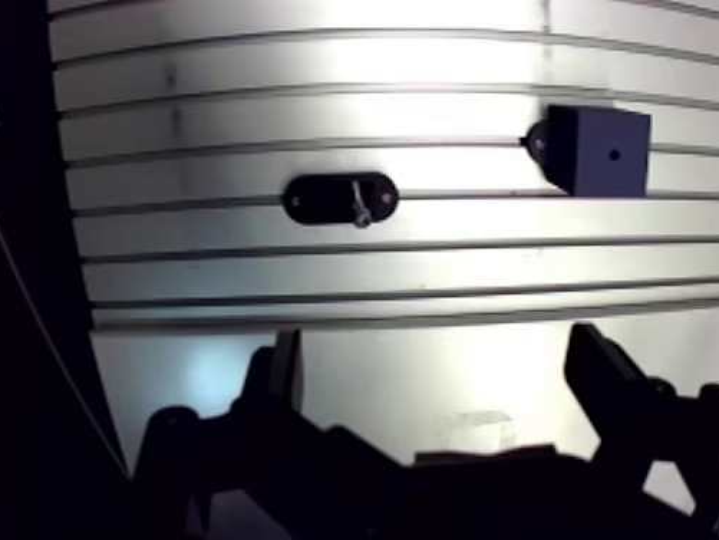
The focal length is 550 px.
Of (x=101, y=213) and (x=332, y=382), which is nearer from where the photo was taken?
(x=101, y=213)

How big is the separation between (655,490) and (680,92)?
20.71 inches

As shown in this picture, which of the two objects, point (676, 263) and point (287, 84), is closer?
point (287, 84)

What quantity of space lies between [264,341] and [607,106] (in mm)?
411

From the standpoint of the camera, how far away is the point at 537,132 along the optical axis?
48.2cm

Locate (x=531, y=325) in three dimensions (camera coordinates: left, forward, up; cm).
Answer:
(-17.9, 55.1, -5.7)

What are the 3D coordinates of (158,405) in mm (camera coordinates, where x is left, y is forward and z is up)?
(220, 564, -149)

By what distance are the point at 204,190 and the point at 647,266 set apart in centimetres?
46.7

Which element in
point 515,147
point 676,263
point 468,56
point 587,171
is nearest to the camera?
point 587,171

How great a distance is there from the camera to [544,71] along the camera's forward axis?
46.9 cm

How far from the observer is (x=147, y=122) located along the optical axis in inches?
18.55

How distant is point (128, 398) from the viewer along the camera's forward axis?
556mm

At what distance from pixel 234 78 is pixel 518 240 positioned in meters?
0.311

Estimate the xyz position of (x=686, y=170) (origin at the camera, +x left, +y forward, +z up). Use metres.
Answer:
(-0.350, 0.507, 0.107)

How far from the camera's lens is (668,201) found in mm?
519

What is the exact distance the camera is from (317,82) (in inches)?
18.39

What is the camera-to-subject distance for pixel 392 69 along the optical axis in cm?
46.6

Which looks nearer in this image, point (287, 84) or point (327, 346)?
point (287, 84)

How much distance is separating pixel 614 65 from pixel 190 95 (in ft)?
1.328

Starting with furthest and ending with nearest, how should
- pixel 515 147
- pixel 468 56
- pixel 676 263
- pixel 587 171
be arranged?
pixel 676 263
pixel 515 147
pixel 468 56
pixel 587 171

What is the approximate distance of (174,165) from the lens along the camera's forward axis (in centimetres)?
48.8

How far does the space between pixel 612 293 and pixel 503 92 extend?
0.247 m

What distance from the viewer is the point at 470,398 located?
0.581 metres
